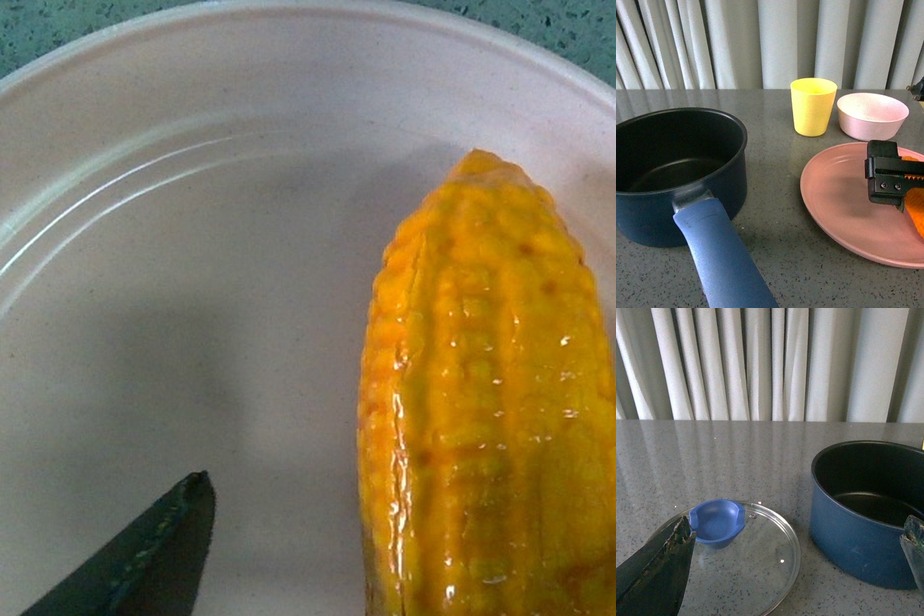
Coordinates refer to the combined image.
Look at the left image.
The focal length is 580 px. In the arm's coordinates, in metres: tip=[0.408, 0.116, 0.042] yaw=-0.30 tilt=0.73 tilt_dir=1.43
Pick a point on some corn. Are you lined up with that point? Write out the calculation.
Corn: at (495, 435)
Spot straight below the gripper: (417, 484)
Gap right in the picture ≈ 0.012 m
Gap up in the picture ≈ 0.008 m
Picture right, in the arm's axes = (cos(yaw), sin(yaw)) = (cos(-0.30), sin(-0.30)) = (0.955, -0.296)
Picture up, in the arm's axes = (-sin(yaw), cos(yaw)) = (0.296, 0.955)
Move = gap right × picture right + gap up × picture up = 0.012 × (0.955, -0.296) + 0.008 × (0.296, 0.955) = (0.014, 0.004) m
New position = tip + move = (0.408, 0.116) + (0.014, 0.004) = (0.422, 0.120) m
Distance to move = √(0.014² + 0.004²) = 0.015 m
Lined up (within 0.02 m)? 0.015 < 0.02, so yes
